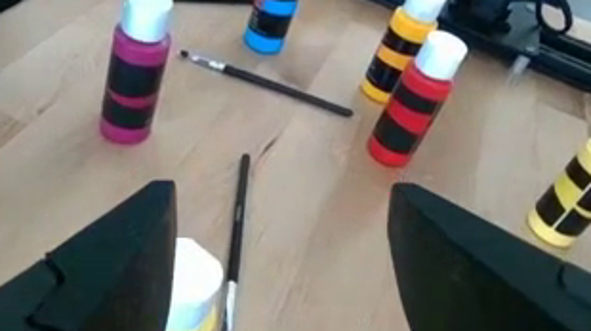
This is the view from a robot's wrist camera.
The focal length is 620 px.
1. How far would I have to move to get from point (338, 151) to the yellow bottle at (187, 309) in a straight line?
25.2 cm
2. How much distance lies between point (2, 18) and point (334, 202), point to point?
28.2 cm
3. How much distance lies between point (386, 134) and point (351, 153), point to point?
2.9 cm
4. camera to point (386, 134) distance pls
44.4 cm
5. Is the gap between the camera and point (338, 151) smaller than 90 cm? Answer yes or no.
yes
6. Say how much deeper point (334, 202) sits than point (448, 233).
32.6 cm
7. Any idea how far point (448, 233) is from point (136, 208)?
4.5 cm
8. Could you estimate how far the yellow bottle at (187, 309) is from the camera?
21.6 cm
